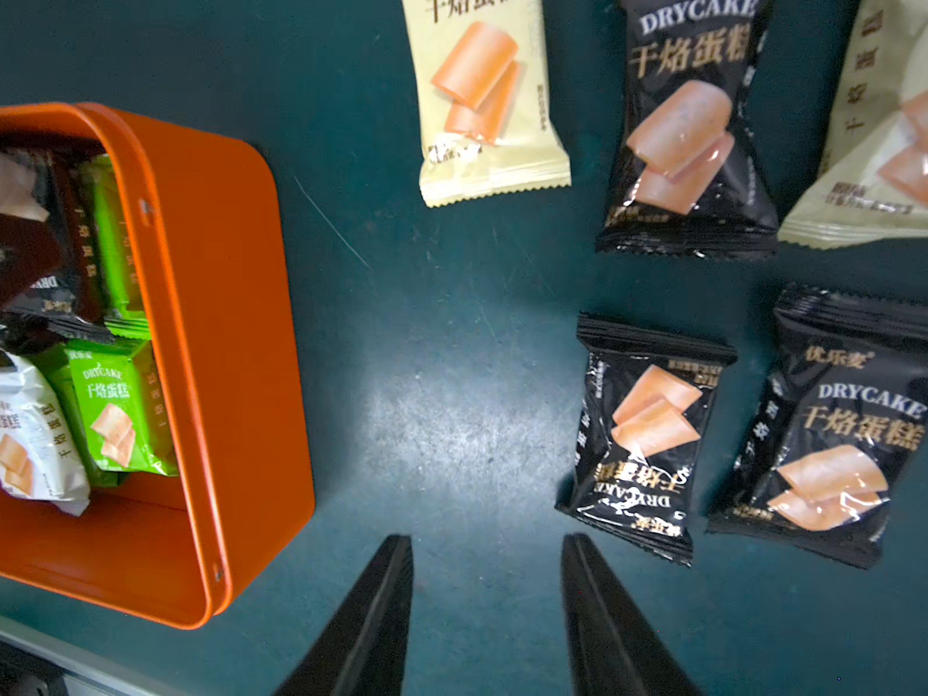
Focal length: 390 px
Shift needed to aim at the black cookie packet seen at (691, 204), excluding any forward motion?
1: 6.2 cm to the right, then 7.0 cm down 2: 6.2 cm to the left, then 7.0 cm down 3: 6.2 cm to the right, then 7.0 cm up 4: 6.2 cm to the left, then 7.0 cm up
Answer: 3
left or right of the jaws: the green pack seen at (115, 375)
1: left 2: right
Answer: 1
how much left or right till im lined up with the pale yellow packet seen at (478, 44)
Answer: 0.3 cm to the left.
In camera terms, does the TCP go up or down to point at the pale yellow packet seen at (478, 44)?
1: down 2: up
Answer: 2
Is the gripper going to be short of the black cookie packet seen at (691, 204) even after moving 2 cm in the direction it points?
1: Yes 2: No
Answer: 1
